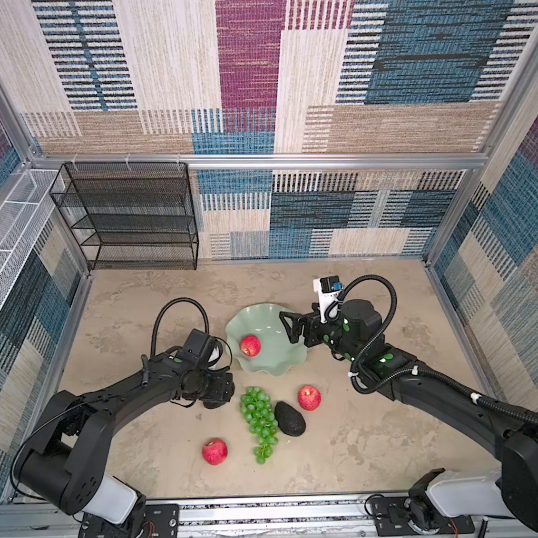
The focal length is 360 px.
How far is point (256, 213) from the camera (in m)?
1.132
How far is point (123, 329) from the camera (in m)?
1.068
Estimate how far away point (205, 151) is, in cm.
96.6
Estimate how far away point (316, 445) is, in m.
0.852
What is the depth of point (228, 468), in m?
0.824
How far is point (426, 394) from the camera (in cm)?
54.8
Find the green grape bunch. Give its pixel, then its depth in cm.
(257, 408), 86.8 cm
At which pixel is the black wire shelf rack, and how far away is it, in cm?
(123, 215), 112.5 cm
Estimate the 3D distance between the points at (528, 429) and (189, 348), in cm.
55.0
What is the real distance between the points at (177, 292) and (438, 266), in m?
0.891
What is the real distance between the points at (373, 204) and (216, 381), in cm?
73.1
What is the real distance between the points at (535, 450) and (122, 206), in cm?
108.0
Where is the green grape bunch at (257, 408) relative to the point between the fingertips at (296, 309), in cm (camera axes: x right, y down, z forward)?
-9.0, 23.9, 3.8
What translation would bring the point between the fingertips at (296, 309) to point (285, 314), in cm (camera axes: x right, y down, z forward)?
-3.2, 0.7, -5.1
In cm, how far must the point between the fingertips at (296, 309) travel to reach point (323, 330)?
11.4
